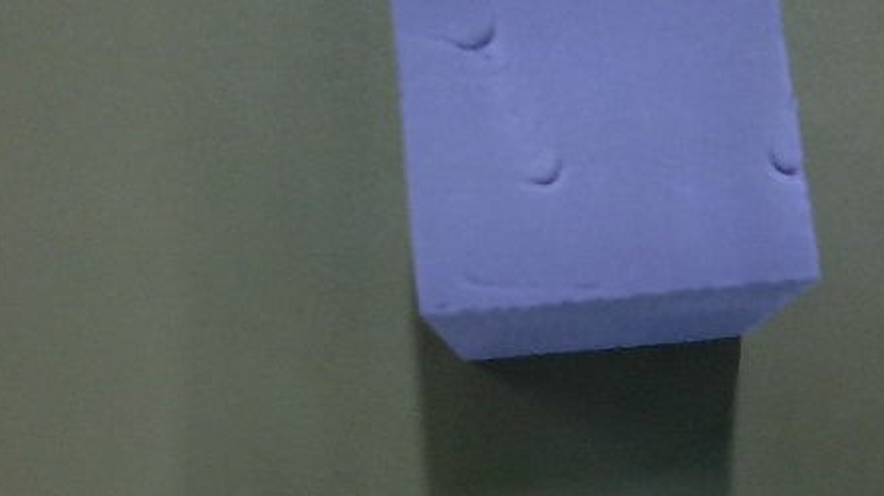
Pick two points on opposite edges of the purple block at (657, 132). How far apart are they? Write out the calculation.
Real size ≈ 6.1 cm
Edges: (406, 156), (798, 120)
Apparent size = √((798 - 406)² + (156 - 120)²) = 394 px
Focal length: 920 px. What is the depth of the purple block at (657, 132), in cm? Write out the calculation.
Depth = focal length · real size / apparent size = 920 · 6.1 / 394 = 14.2 cm
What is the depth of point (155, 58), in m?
0.21
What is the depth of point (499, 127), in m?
0.14
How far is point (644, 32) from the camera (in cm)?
14.4
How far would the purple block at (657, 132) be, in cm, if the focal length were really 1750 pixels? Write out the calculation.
Depth = focal length · real size / apparent size = 1750 · 6.1 / 394 = 27.1 cm
